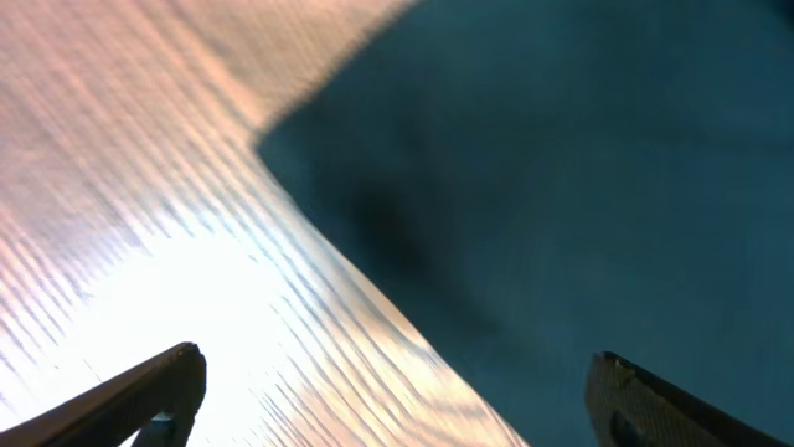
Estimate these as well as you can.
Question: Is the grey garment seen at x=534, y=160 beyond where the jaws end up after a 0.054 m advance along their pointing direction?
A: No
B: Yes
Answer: B

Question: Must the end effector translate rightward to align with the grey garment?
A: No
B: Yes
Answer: B

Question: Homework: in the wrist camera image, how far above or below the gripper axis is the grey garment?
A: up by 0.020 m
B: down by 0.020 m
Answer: A

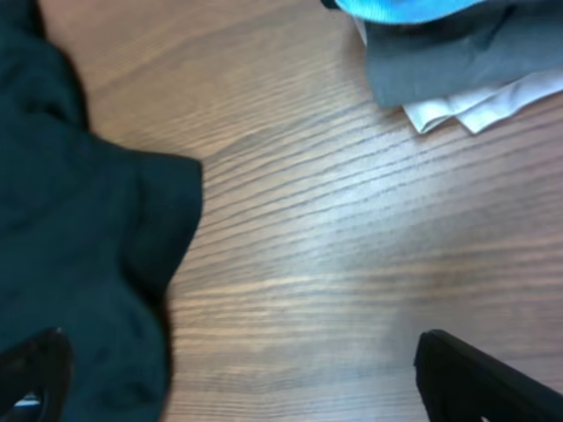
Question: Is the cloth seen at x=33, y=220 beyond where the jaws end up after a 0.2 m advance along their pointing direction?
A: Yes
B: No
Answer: A

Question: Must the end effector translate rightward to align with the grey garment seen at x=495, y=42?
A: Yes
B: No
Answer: A

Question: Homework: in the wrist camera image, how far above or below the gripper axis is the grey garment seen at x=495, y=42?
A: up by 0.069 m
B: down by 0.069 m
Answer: A

